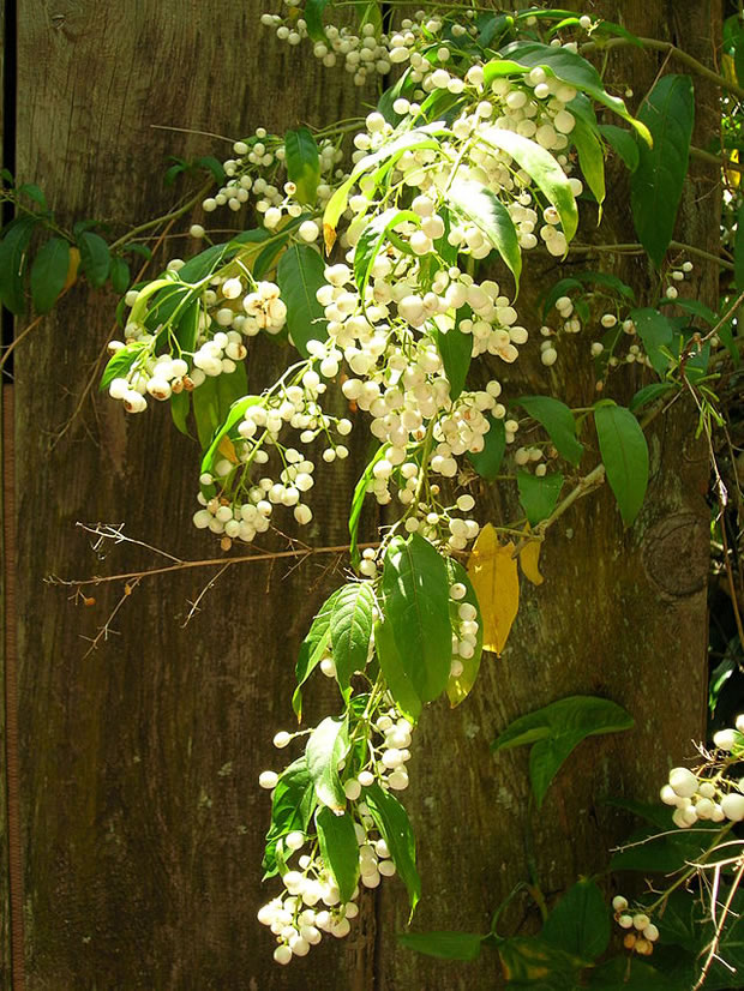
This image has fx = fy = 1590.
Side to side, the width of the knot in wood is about 39 mm.
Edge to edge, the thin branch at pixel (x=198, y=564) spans 3 mm.
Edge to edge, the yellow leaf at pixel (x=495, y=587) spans 24 mm.
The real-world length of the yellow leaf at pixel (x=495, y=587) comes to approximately 69 mm.
